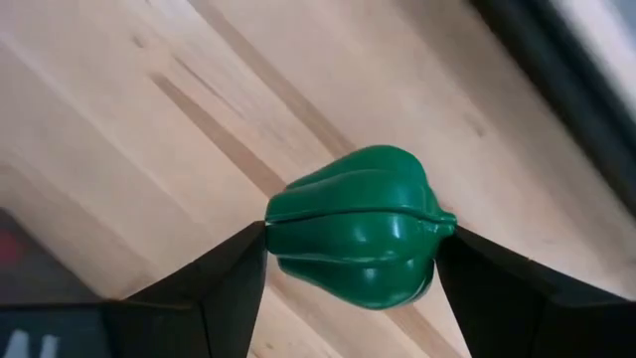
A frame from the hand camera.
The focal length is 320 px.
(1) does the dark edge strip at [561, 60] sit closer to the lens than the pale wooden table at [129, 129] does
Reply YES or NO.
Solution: YES
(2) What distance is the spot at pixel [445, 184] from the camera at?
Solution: I'd estimate 6.8 in.
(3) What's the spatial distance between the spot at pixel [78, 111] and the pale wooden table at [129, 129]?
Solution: About 1.2 in, straight-line.
